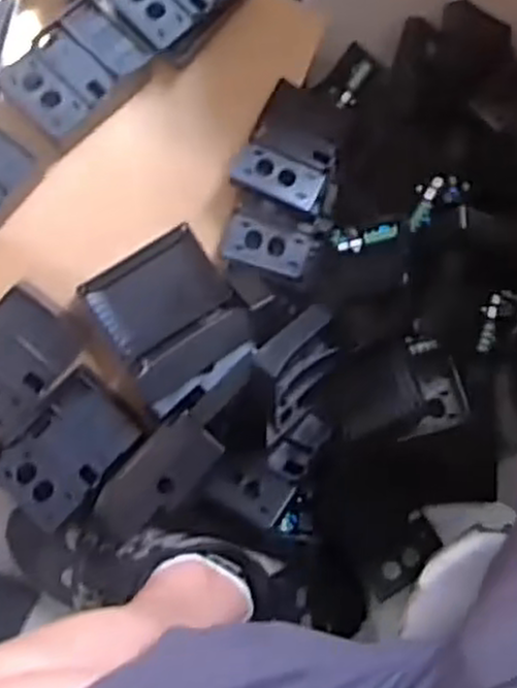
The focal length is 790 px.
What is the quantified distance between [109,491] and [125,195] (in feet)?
0.93

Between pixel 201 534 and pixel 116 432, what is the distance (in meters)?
0.13

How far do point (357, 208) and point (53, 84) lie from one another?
31.8cm

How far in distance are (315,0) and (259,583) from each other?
62.8 cm

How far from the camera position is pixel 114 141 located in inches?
30.59

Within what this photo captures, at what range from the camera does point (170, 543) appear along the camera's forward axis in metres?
0.79

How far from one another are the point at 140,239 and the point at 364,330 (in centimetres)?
24.1

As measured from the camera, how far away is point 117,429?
789 mm

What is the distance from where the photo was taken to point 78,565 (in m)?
0.82

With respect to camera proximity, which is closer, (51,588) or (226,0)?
(226,0)

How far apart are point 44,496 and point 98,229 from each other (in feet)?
0.85

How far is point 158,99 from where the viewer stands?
776 mm

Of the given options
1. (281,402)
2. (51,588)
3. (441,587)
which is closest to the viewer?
(441,587)

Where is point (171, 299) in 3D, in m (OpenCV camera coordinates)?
(-0.090, -0.048, 0.840)

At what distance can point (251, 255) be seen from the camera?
0.79 m

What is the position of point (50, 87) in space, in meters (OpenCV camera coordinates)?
(-0.196, -0.243, 0.743)

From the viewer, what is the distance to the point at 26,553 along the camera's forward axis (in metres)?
0.83

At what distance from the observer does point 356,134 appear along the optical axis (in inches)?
31.15

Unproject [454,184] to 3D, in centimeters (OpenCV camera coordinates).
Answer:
(19.5, -15.9, 76.7)

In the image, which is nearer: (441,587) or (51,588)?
(441,587)

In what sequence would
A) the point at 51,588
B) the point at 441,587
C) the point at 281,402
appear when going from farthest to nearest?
the point at 51,588 → the point at 281,402 → the point at 441,587

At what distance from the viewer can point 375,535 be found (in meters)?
0.85
